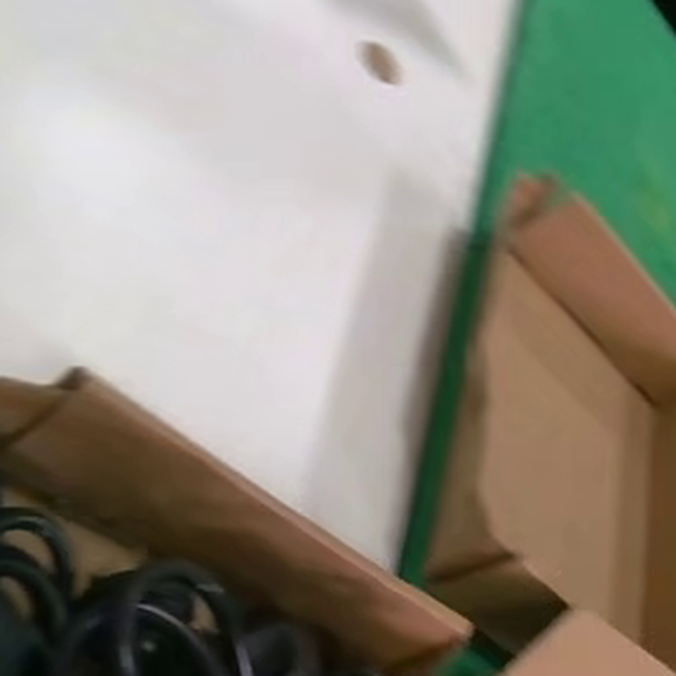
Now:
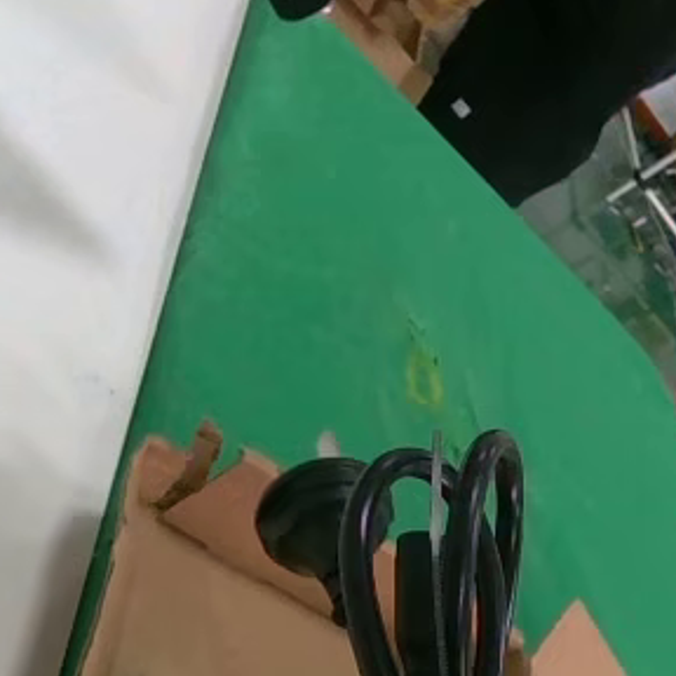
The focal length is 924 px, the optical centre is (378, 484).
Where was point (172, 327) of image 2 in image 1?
[501, 128]
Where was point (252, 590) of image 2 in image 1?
[549, 304]
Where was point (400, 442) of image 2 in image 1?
[636, 245]
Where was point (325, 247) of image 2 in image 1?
[590, 98]
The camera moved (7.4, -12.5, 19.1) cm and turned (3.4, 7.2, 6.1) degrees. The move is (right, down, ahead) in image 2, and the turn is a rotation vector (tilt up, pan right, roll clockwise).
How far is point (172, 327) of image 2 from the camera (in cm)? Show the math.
Match in image 1: (501, 128)
Lens distortion: small
Without the rotation = (501, 128) rotated by (-3.4, -7.2, -6.1) degrees = (349, 187)
Parallax in x = 349 - 172 = 177 px
Pixels from centre = 349 - 378 = -29 px
Depth = (focal length · move right - pixels from centre · move ahead) / parallax = (924 · 7.4 - (-29) · 19.1) / 177 = (6837.6 - (-553.9)) / 177 = 7391.5 / 177 = 41.8 cm
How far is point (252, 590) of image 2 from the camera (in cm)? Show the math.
Match in image 1: (549, 304)
Lens distortion: small
Without the rotation = (549, 304) rotated by (-3.4, -7.2, -6.1) degrees = (413, 352)
Parallax in y = 352 - 590 = -238 px
Pixels from centre = 352 - 484 = -132 px
Depth = (focal length · move down - pixels from centre · move ahead) / parallax = (924 · (-12.5) - (-132) · 19.1) / (-238) = (-11550 - (-2521.2)) / (-238) = -9028.8 / (-238) = 37.9 cm
